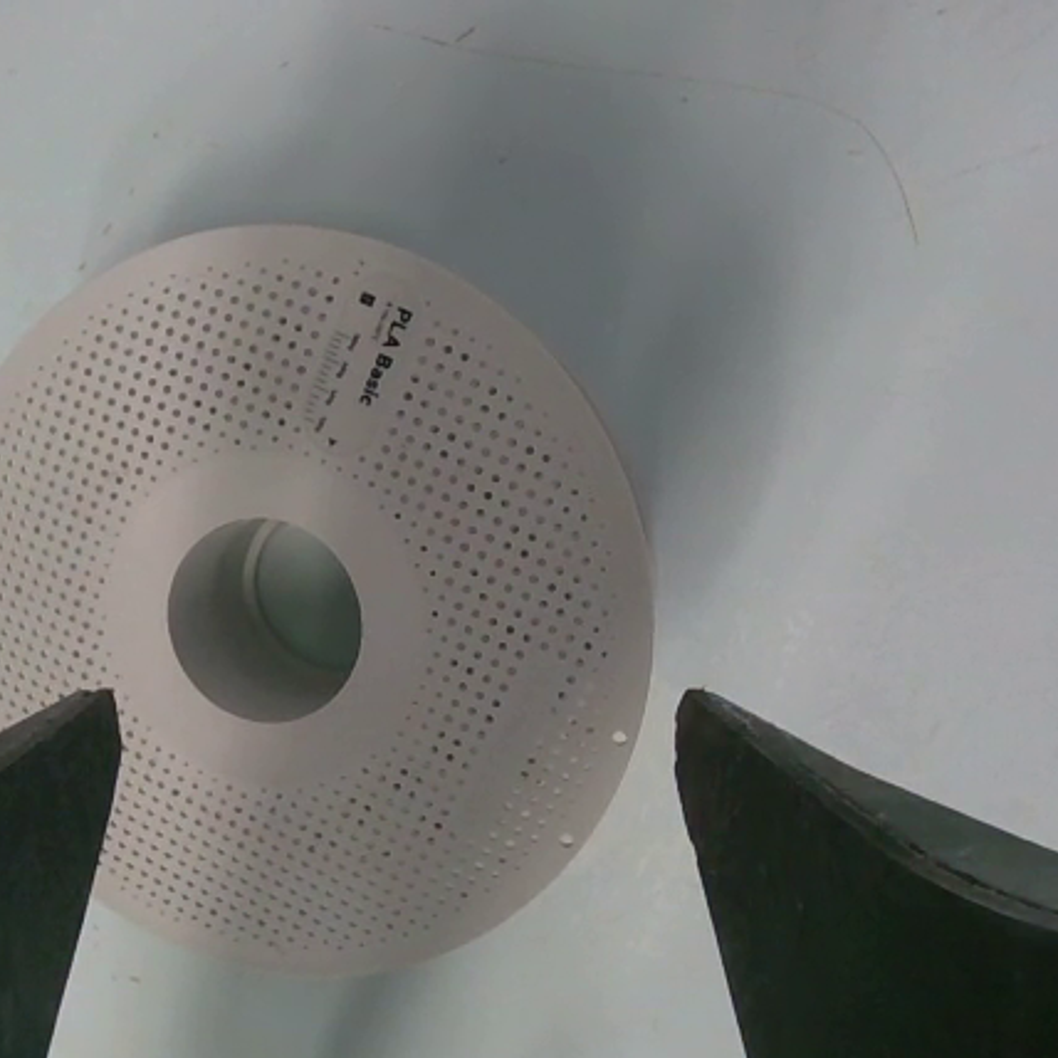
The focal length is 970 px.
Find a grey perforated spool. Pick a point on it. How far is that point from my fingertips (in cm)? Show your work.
Where the fingertips would meet: at (393, 709), depth ≈ 14.9 cm
Grey perforated spool: at (255, 376), depth ≈ 24.1 cm
Forward = object depth − fingertip depth = 24.1 − 14.9 = 9.2 cm
Right of the fingertips ≈ -3.5 cm
Down from the fingertips ≈ -7.2 cm
Total distance = √(forward² + right² + down²) = √(9.2² + (-3.5)² + (-7.2)²) = 12.2 cm
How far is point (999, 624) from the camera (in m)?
0.270
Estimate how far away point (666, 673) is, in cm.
29.5
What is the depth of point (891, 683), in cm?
28.0
